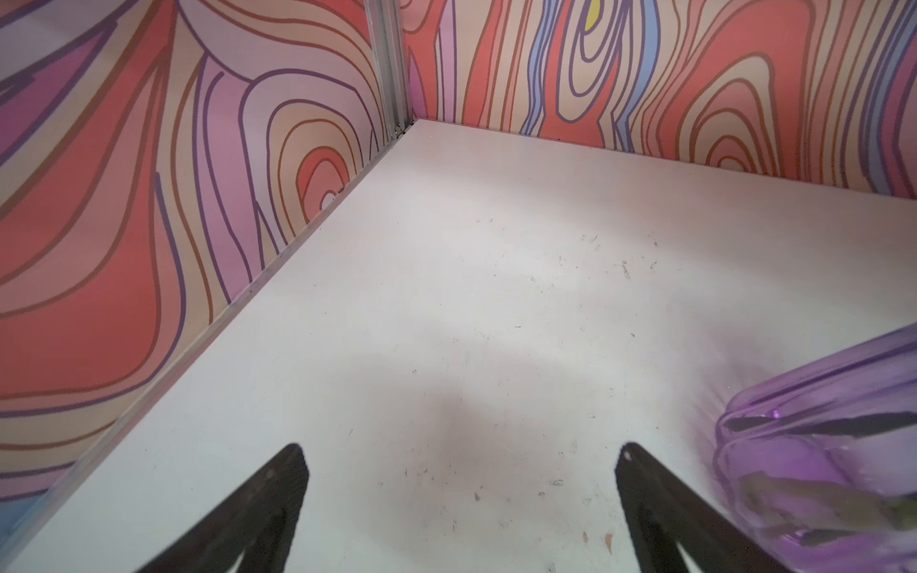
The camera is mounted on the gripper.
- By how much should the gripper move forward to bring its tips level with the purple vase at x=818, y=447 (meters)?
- about 0.039 m
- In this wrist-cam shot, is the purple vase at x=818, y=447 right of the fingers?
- yes
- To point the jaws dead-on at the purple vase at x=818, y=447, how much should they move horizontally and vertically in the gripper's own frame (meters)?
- 0.169 m right, 0.045 m down
